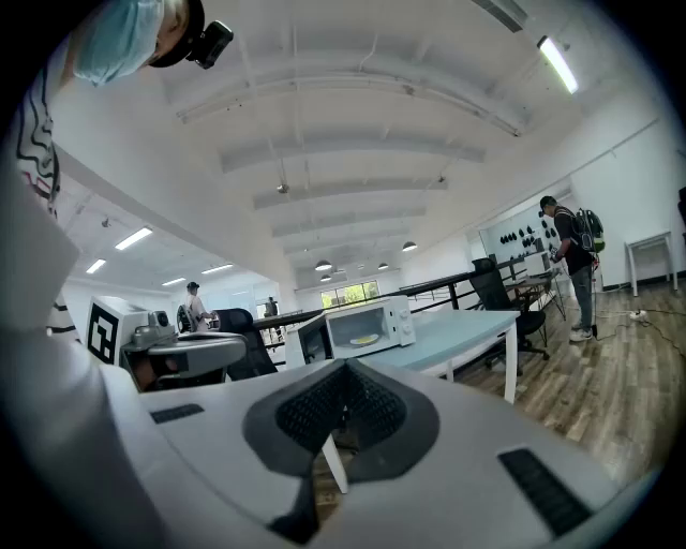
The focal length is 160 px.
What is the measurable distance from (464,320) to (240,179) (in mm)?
3916

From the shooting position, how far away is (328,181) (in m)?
3.39

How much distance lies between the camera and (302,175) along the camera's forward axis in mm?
2976

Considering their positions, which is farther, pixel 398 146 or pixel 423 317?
pixel 398 146

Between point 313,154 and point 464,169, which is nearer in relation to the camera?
point 313,154

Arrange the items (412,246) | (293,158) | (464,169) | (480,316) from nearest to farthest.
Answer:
(480,316), (293,158), (464,169), (412,246)

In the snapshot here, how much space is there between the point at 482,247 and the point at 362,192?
4396mm

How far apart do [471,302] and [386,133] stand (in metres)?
3.58

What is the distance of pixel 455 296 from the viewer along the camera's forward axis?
5.394ft

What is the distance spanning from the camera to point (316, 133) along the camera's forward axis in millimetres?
2140

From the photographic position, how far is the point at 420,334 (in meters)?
0.89

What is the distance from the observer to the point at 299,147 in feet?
7.52

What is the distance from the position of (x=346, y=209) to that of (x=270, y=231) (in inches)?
92.89

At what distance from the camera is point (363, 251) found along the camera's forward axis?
19.729 ft

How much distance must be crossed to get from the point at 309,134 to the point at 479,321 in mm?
3268

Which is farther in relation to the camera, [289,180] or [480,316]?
[289,180]

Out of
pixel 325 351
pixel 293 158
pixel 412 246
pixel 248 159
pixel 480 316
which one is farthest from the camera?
pixel 412 246

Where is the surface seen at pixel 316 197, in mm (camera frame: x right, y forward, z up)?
(-714, 3686, 1965)

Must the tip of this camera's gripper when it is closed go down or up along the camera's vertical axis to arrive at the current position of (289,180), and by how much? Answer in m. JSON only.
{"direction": "up", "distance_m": 2.105}

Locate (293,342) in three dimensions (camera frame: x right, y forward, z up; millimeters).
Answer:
(-142, 408, -174)

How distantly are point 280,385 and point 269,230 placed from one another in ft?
16.86

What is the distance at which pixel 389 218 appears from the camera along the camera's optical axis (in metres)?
5.04

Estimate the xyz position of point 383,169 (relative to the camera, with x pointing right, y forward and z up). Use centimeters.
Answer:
(86.1, 329.1, 250.4)

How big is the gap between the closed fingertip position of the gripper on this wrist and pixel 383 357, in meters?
0.69

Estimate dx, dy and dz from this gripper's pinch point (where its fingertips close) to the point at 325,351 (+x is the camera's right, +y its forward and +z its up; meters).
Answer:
(-0.086, 0.585, -0.277)

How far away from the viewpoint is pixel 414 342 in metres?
0.79

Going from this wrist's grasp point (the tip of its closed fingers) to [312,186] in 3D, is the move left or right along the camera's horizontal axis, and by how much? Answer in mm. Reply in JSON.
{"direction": "left", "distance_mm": 767}
